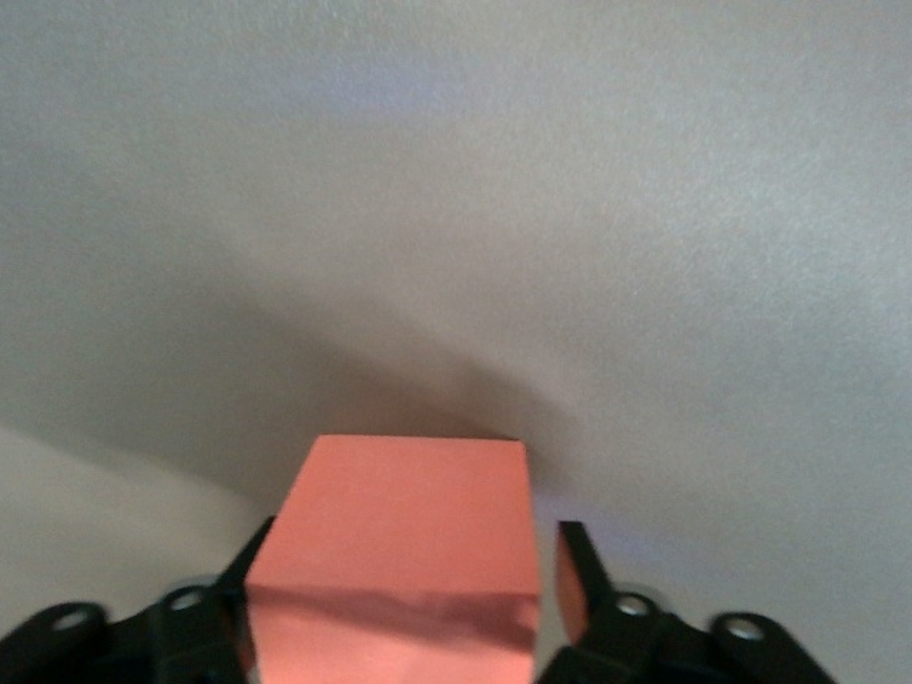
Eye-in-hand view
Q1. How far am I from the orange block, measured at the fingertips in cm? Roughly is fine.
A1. 6 centimetres.

